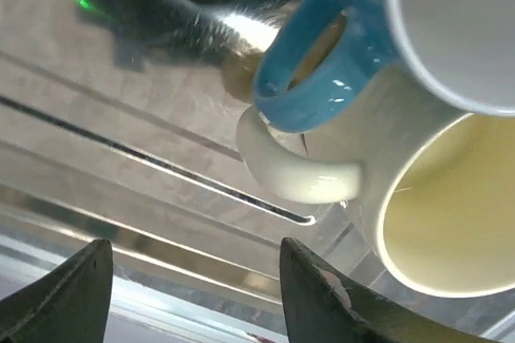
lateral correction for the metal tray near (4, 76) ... left
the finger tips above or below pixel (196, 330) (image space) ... above
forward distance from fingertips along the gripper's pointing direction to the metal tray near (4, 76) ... 9 cm
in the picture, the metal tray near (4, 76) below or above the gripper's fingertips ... above
